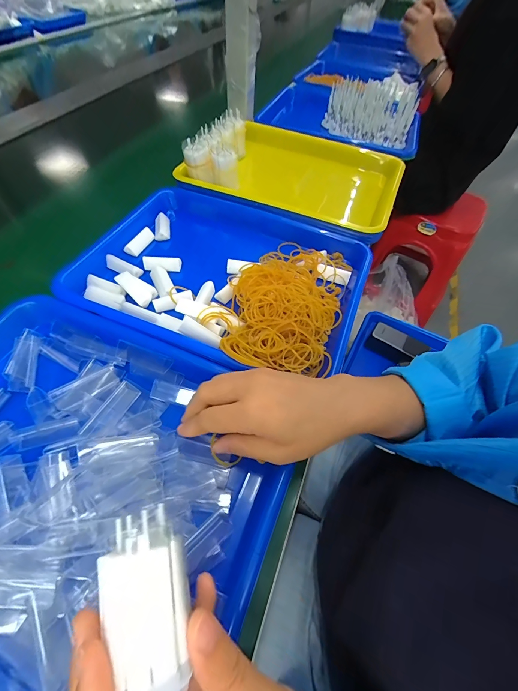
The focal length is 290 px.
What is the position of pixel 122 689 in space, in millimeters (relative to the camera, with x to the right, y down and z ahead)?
(-54, 136, 115)

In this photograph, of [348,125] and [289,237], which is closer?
[289,237]

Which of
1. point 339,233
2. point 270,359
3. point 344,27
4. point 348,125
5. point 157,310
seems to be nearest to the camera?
point 270,359

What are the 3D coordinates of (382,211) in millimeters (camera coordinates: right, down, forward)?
(275, -297, 643)

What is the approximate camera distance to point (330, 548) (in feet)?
1.08

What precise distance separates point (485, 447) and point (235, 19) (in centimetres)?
66.9

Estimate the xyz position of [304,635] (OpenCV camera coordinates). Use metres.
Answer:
(0.047, 0.301, 0.301)

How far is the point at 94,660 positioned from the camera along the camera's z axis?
0.11m

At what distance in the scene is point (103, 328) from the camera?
0.997ft

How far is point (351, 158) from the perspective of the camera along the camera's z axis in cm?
55.0

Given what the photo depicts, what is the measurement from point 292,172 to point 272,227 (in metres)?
0.27

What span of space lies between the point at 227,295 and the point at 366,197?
0.45 meters

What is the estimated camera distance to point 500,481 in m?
0.19

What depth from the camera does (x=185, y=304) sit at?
0.32m

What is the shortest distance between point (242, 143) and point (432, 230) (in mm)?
875

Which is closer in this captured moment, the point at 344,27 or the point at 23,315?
the point at 23,315

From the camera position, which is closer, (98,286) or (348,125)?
(98,286)

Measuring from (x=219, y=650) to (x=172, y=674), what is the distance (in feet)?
0.07

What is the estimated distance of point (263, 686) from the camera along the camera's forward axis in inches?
5.13

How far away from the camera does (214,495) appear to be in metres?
0.24

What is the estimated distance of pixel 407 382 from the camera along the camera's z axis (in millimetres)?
264

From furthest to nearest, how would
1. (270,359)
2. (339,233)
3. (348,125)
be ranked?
(348,125) → (339,233) → (270,359)

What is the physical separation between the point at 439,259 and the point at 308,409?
123.0 centimetres
